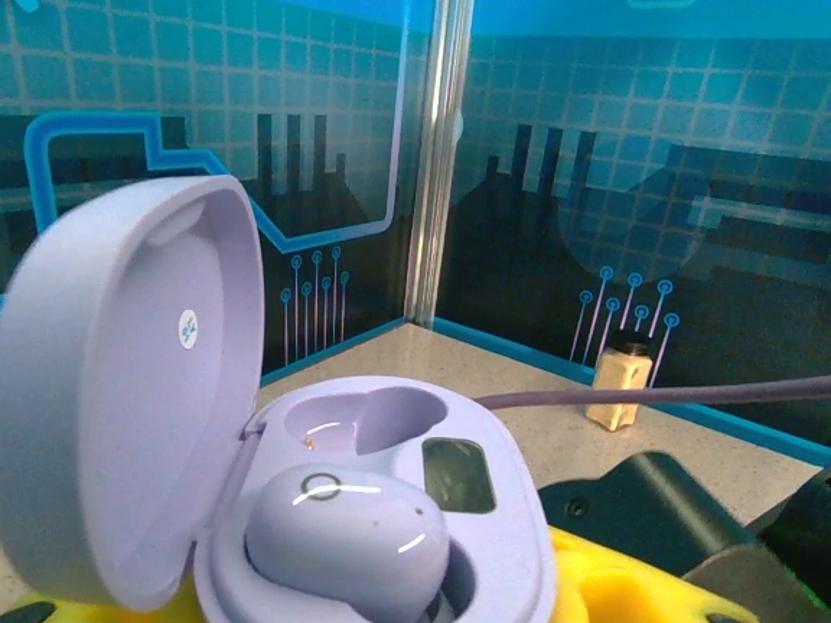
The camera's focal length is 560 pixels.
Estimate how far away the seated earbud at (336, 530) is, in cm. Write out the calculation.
Real size ≈ 2.0 cm
Edges: (257, 499), (443, 573)
Size in the image = √((443 - 257)² + (573 - 499)²) = 200 px
Distance = focal length · real size / size in the image = 560 · 2.0 / 200 = 5.6 cm
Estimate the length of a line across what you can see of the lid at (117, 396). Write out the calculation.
Real size ≈ 4.1 cm
Edges: (87, 600), (150, 181)
Size in the image = √((150 - 87)² + (600 - 181)²) = 424 px
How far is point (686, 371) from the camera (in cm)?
70.9
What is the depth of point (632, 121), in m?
0.669
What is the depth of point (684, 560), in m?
0.118
